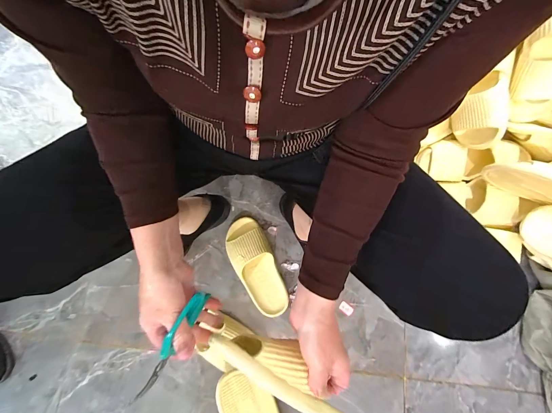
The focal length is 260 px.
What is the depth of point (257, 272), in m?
0.609
